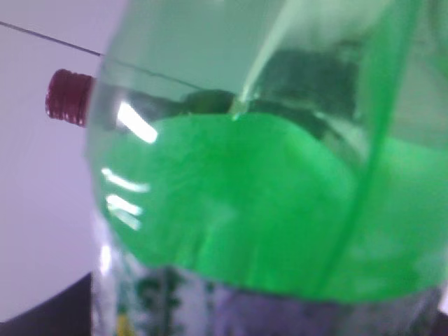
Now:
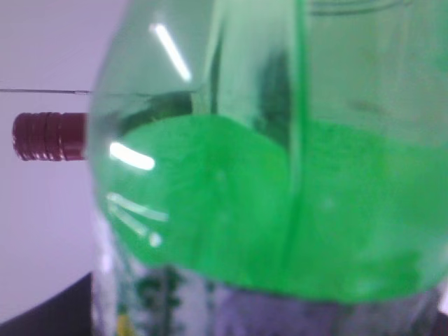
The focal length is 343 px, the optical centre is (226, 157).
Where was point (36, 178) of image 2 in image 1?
[33, 129]
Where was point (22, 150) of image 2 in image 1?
[53, 107]
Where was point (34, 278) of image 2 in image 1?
[3, 229]
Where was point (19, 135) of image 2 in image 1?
[54, 91]
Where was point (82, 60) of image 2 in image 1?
[114, 25]
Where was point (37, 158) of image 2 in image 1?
[65, 119]
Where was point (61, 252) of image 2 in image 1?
[38, 209]
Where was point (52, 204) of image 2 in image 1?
[42, 160]
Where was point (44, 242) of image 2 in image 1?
[23, 195]
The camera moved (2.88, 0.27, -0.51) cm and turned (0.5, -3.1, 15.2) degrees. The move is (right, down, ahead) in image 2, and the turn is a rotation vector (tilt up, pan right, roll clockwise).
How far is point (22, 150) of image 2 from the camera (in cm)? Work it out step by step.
Match in image 1: (53, 107)
Lens distortion: small
Without the rotation = (53, 107) rotated by (-0.5, 3.1, -15.2) degrees = (69, 155)
Disparity in x = 69 − 22 = 47 px
Pixels from centre = 69 − 226 = -157 px
Depth = (focal length × move right − pixels from centre × move ahead) ÷ disparity = (343 × 2.88 − (-157) × (-0.51)) ÷ 47 = (987.84 − 80.07) ÷ 47 = 907.77 ÷ 47 = 19.3 cm
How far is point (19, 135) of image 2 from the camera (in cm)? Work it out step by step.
Match in image 1: (54, 91)
Lens distortion: small
Without the rotation = (54, 91) rotated by (-0.5, 3.1, -15.2) degrees = (66, 139)
Disparity in x = 66 − 19 = 47 px
Pixels from centre = 66 − 226 = -160 px
Depth = (focal length × move right − pixels from centre × move ahead) ÷ disparity = (343 × 2.88 − (-160) × (-0.51)) ÷ 47 = (987.84 − 81.6) ÷ 47 = 906.24 ÷ 47 = 19.3 cm
